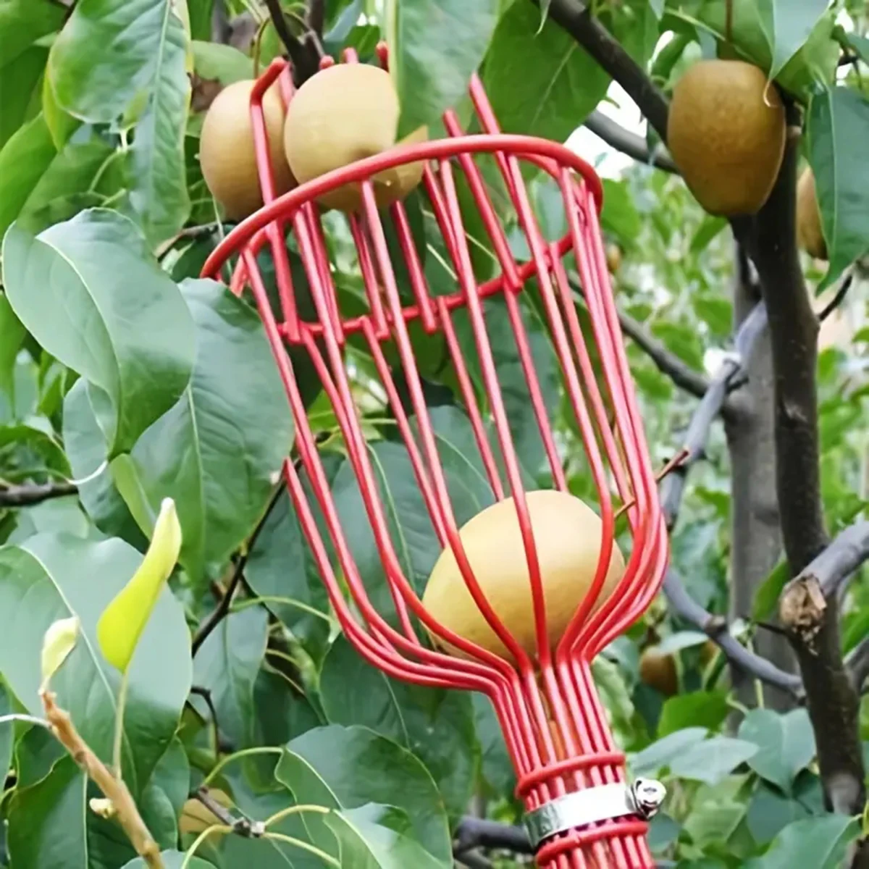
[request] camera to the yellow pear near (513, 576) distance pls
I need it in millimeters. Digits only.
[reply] 619
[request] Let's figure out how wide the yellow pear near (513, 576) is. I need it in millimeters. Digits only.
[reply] 67
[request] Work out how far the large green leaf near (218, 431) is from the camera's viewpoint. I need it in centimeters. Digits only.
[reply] 69.9
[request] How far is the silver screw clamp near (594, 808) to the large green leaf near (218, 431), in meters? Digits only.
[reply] 0.210
